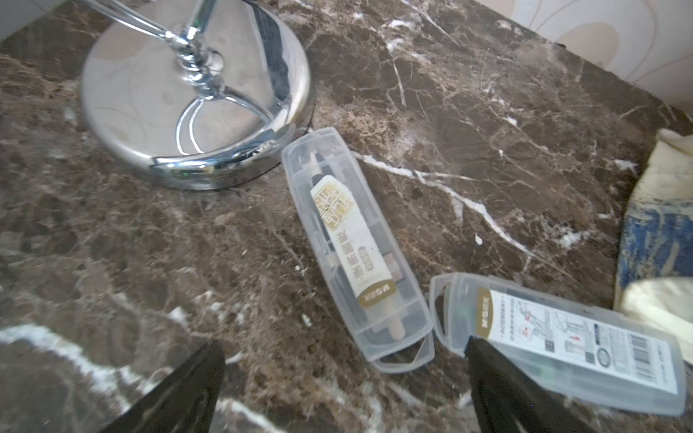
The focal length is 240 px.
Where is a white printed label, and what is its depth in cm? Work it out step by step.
Pixel: (537, 328)
Edges: (571, 363), (585, 317)
Apparent size = √((585 − 571)² + (363 − 317)²) = 48 px
Physical size ≈ 2.6 cm
Depth = focal length × physical size / apparent size = 240 × 2.6 / 48 = 13.0 cm
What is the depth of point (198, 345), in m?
0.128
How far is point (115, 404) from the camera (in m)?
0.117
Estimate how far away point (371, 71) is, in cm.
20.0
